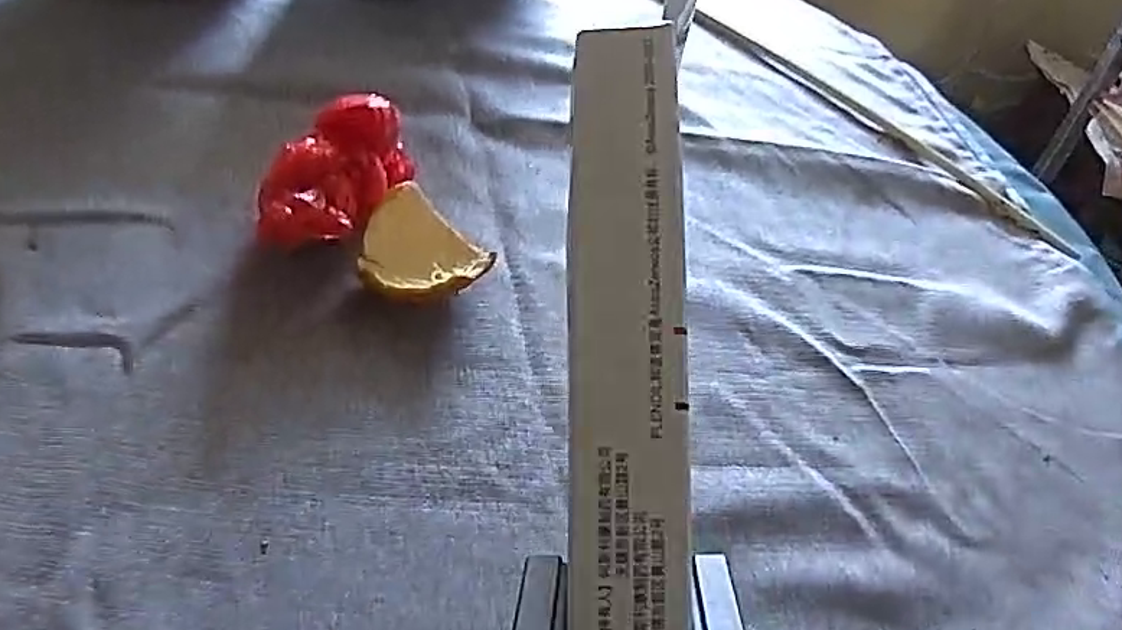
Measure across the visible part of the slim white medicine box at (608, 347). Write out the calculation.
Physical size ≈ 1.6 cm
Edges: (566, 347), (687, 349)
Apparent size = √((687 - 566)² + (349 - 347)²) = 121 px
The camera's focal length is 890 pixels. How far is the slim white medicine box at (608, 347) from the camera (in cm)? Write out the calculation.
Distance from the camera = focal length × physical size / apparent size = 890 × 1.6 / 121 = 11.8 cm
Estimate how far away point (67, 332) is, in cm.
27.9
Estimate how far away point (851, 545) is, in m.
0.322
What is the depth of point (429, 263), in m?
0.341
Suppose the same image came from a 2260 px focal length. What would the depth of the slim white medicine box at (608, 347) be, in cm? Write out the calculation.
Distance from the camera = focal length × physical size / apparent size = 2260 × 1.6 / 121 = 29.9 cm
